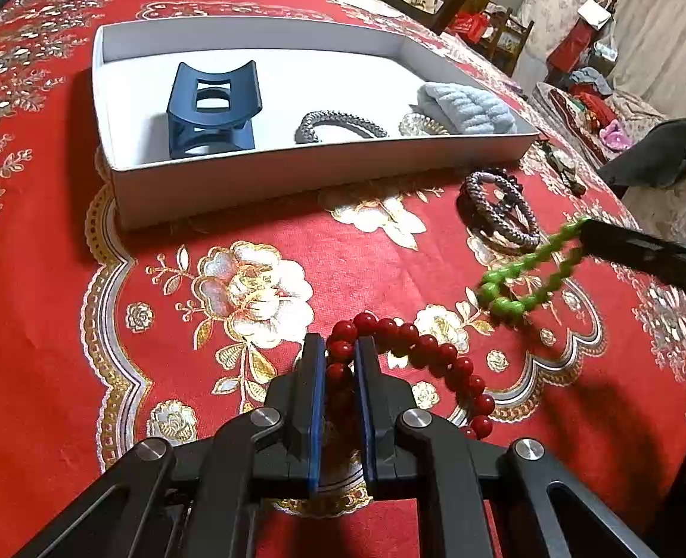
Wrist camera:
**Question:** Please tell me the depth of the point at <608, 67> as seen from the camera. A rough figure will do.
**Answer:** 2255 mm

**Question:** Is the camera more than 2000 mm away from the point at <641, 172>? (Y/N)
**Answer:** N

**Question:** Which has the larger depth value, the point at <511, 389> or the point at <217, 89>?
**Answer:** The point at <217, 89>

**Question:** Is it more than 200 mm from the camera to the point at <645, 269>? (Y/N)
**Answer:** N

